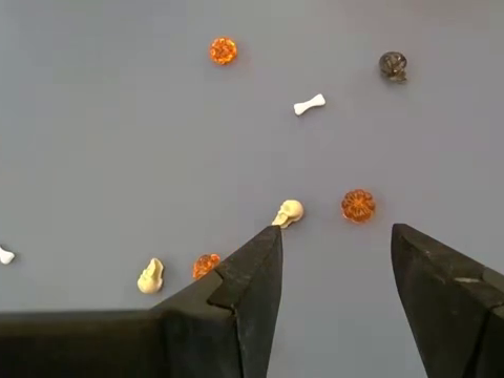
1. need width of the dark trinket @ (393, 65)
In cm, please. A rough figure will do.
Somewhere near 2 centimeters.
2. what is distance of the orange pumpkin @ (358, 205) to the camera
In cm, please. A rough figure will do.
24 centimeters, roughly.
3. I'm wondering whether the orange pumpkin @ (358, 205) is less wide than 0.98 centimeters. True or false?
false
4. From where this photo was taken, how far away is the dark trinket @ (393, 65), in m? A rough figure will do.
Somewhere near 0.26 meters.
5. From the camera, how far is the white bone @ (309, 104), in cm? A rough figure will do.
It's roughly 27 centimeters from the lens.
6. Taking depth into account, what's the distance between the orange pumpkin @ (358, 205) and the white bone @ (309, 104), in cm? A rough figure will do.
I'd say 9 centimeters.
